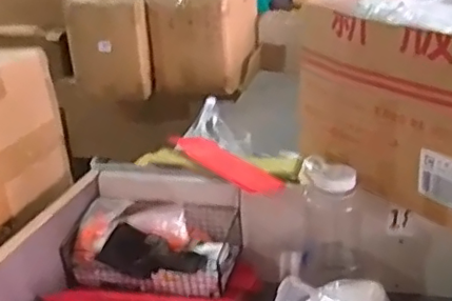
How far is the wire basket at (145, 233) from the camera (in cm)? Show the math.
Endpoints: (67, 239), (239, 254)
Physical span ≈ 30.0 cm
Apparent span = sqrt((239 - 67)^2 + (254 - 239)^2) = 173 px
Focal length ≈ 600 px
Distance = focal length * physical span / apparent span = 600 * 30.0 / 173 = 104.0 cm
